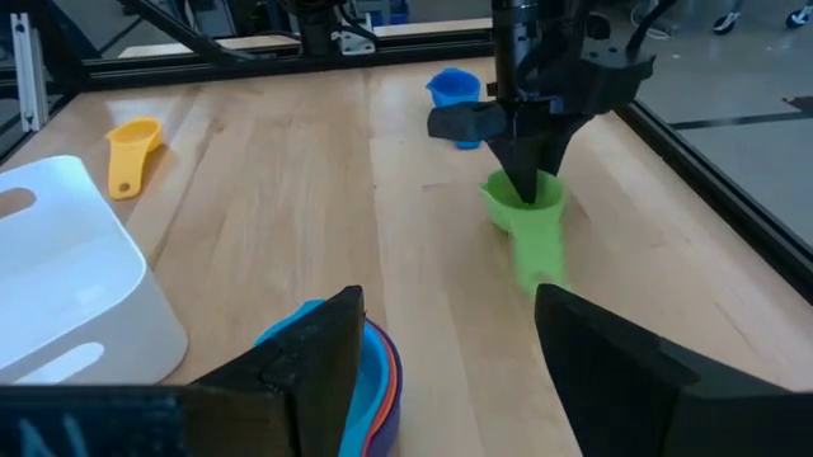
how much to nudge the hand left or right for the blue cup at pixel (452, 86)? right by 4.3 centimetres
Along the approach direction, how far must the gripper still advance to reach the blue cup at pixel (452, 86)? about 44.1 centimetres
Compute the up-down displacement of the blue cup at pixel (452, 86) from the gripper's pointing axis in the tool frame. up by 4.5 centimetres
